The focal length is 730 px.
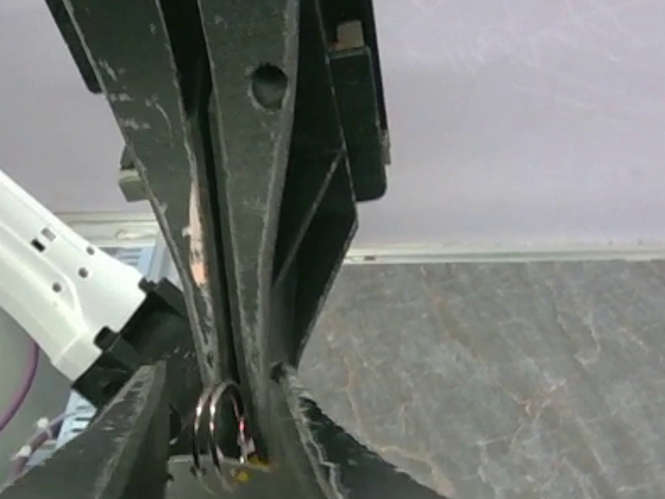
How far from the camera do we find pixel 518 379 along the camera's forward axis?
0.578 metres

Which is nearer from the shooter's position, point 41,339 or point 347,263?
point 41,339

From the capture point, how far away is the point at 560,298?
0.652m

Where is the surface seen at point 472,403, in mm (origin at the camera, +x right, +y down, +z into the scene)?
(102, 115, 559)

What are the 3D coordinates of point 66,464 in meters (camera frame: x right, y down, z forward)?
(-0.033, 0.027, 0.087)

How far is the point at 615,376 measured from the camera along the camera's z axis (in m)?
0.584

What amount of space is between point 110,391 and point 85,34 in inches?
11.51

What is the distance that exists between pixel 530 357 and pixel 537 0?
0.287 meters

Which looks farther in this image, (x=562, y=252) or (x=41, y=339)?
(x=562, y=252)

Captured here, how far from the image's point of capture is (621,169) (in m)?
0.733

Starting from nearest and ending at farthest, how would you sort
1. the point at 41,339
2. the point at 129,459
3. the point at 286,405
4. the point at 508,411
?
the point at 129,459, the point at 286,405, the point at 41,339, the point at 508,411

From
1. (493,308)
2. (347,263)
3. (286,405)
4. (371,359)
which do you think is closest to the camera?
(286,405)

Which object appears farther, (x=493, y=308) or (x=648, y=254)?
(x=648, y=254)

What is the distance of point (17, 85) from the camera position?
655mm

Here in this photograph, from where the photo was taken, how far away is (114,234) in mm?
716

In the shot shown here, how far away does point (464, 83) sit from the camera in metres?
0.672

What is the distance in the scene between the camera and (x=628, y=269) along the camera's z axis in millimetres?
682

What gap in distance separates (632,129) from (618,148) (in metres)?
0.021

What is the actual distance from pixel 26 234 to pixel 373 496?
1.178ft

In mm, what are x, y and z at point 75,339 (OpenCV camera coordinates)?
(-143, 50, 389)

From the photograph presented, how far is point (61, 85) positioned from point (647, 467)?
566 mm

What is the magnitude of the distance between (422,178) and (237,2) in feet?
1.961

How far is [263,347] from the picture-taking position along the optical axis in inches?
6.09
